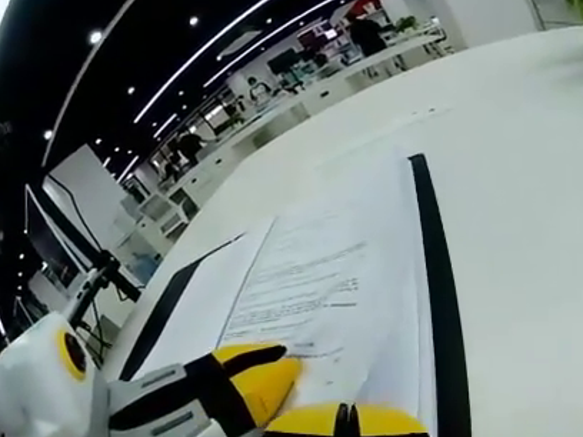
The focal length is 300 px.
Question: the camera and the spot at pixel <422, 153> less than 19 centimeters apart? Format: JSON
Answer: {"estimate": false}

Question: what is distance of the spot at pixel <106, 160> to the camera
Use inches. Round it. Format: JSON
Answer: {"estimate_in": 203}

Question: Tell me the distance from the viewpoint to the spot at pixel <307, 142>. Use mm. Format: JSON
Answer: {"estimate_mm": 724}

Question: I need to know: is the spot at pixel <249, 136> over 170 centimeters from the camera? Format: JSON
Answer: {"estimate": true}

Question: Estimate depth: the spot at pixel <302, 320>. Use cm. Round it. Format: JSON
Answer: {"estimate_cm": 20}

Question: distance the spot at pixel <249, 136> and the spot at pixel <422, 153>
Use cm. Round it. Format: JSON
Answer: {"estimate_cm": 280}

